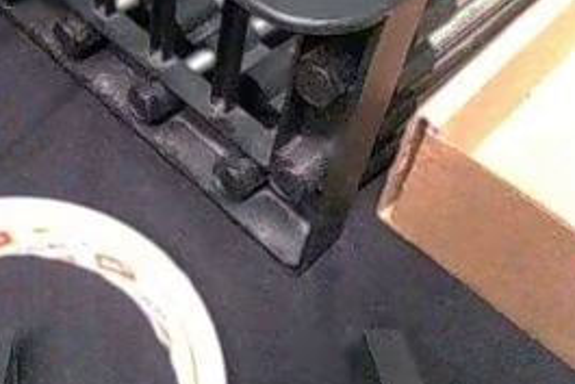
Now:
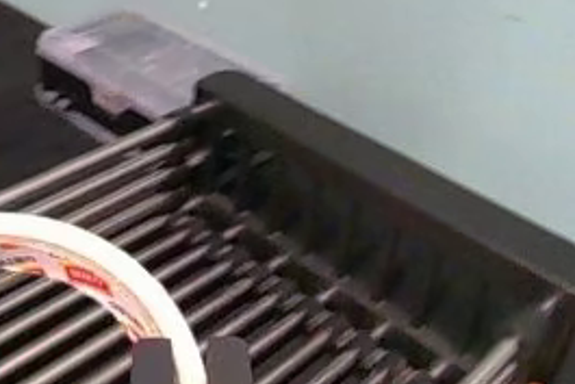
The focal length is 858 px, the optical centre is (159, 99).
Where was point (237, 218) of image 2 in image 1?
out of view
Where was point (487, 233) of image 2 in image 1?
out of view
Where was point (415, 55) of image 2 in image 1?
out of view
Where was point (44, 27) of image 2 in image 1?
out of view
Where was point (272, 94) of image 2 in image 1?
out of view
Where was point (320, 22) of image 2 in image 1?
out of view
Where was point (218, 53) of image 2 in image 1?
out of view
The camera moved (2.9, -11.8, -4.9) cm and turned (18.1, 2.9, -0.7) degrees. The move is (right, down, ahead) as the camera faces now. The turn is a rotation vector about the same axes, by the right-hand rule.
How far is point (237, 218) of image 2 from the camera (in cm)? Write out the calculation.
In image 1: out of view, so can't triangulate
Depth ≈ 47.4 cm
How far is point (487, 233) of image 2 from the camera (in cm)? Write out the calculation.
In image 1: out of view, so can't triangulate
Depth ≈ 36.3 cm
